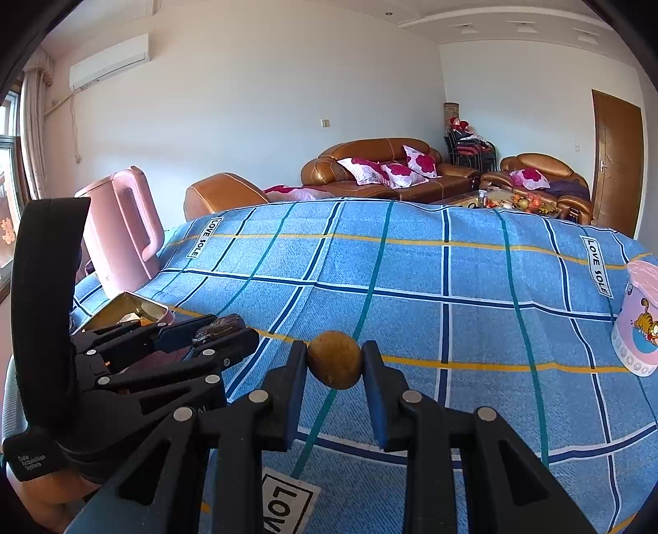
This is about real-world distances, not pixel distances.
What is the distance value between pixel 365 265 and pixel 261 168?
2330 millimetres

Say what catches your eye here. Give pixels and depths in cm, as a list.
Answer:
- small tan round fruit (334,365): 10.5 cm
- dark fruit (218,327): 15.9 cm

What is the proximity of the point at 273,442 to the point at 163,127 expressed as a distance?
247.1 cm

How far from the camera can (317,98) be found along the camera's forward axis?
85.82 inches

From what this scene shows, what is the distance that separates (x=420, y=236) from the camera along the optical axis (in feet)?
0.952

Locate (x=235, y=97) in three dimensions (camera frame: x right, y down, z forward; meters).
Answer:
(-0.891, -1.720, 1.748)

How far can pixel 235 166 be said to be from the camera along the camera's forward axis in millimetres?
2059

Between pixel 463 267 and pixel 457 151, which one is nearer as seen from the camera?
pixel 463 267

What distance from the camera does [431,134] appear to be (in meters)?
3.219

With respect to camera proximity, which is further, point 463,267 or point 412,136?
point 412,136

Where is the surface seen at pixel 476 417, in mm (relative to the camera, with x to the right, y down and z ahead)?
(46, 43, 62)

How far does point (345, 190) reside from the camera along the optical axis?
1.959m

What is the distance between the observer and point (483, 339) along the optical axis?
18.5 cm

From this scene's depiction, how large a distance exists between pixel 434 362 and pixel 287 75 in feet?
9.225

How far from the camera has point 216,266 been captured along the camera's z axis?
13.77 inches

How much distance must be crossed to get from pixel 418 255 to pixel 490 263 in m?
0.088

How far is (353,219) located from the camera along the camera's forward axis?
0.334 m

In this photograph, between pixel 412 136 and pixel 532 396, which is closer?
pixel 532 396
